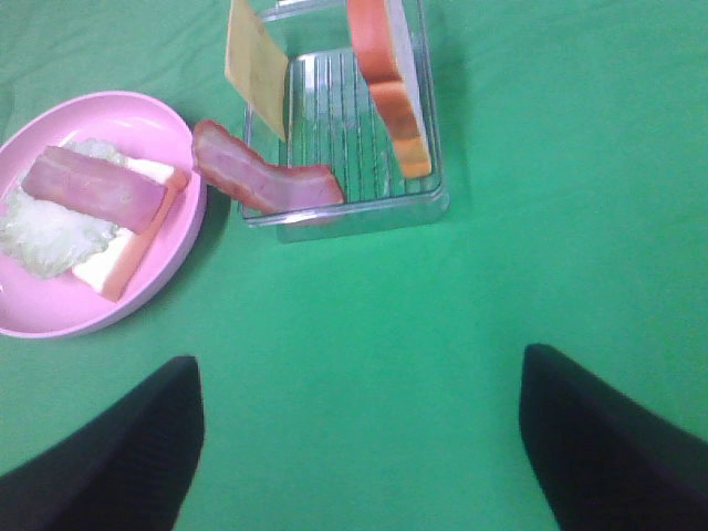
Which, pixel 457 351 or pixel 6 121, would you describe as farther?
pixel 6 121

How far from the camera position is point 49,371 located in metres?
0.40

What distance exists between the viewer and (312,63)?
0.46m

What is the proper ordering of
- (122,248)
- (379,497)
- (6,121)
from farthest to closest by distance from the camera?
(6,121) > (122,248) > (379,497)

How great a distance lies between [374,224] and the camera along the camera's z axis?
0.37 metres

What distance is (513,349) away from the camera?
32.4cm

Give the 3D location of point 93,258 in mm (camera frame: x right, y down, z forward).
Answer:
(-186, 9, 397)

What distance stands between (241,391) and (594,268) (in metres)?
0.23

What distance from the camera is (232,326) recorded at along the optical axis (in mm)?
375

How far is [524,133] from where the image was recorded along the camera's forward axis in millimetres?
381

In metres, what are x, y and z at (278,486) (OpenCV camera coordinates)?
(-0.045, 0.141, 0.327)

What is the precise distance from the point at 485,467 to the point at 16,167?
43.1 centimetres

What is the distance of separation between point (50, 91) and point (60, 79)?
0.01 metres

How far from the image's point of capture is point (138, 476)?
88 millimetres

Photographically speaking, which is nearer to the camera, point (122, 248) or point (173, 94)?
point (122, 248)

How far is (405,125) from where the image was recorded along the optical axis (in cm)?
33.6

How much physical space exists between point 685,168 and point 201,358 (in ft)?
1.08

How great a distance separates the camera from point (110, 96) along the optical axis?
451 mm

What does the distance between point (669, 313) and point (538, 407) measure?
0.24 metres

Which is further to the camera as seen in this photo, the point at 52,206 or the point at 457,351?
the point at 52,206

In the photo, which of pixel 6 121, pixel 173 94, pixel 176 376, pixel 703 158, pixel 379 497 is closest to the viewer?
pixel 176 376

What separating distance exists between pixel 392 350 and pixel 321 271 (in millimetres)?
74

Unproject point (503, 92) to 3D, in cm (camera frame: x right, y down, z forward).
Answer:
(10.7, -11.0, 39.9)
